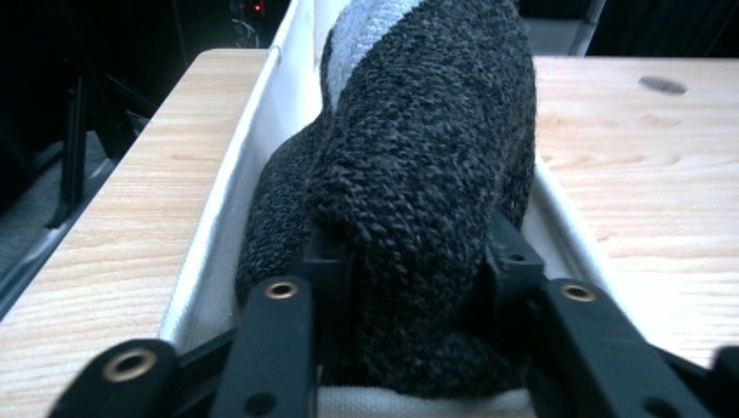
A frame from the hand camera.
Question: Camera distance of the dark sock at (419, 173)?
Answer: Roughly 3.0 inches.

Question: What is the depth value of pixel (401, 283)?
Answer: Roughly 2.8 inches.

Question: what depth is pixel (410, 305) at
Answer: Roughly 2.9 inches.

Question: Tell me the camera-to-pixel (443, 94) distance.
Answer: Roughly 3.3 inches.

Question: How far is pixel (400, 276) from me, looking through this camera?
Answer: Roughly 2.8 inches.

